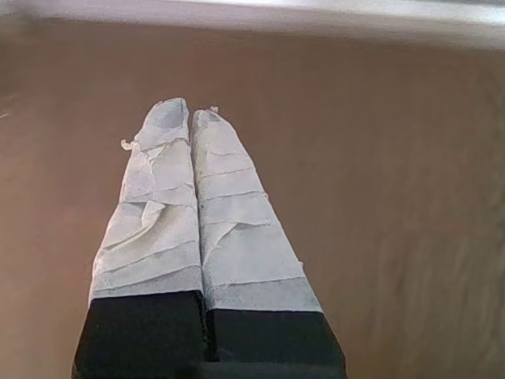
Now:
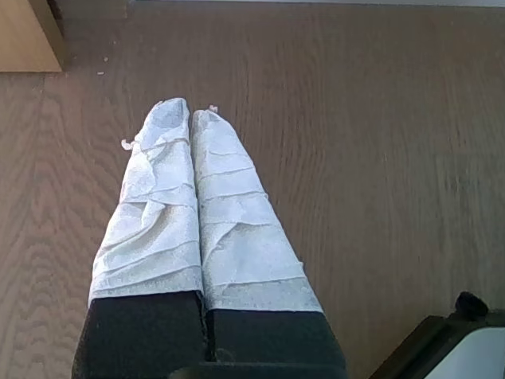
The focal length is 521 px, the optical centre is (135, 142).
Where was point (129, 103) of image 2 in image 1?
[40, 148]
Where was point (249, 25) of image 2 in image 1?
[186, 57]
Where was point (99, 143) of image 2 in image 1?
out of view
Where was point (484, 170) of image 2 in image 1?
[431, 252]
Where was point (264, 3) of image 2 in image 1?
[206, 28]
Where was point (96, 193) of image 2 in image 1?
out of view
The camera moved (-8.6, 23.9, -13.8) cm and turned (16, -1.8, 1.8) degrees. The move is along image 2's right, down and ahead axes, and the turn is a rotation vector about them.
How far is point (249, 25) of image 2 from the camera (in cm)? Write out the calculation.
Same point in image 1: (186, 57)
Lens distortion: small
With the camera's turn undone = (186, 57) rotated by (-16, 1.8, -1.8) degrees = (202, 202)
Shift in y = 202 − 25 = 177 px
Pixels from centre = 202 − 142 = 60 px
Depth = (focal length × move down − pixels from centre × move ahead) ÷ shift = (521 × 23.9 − 60 × (-13.8)) ÷ 177 = (12451.9 − (-828)) ÷ 177 = 13279.9 ÷ 177 = 75.0 cm
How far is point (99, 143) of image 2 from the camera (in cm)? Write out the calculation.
Same point in image 1: out of view, so can't triangulate
Depth by eye ≈ 70.4 cm
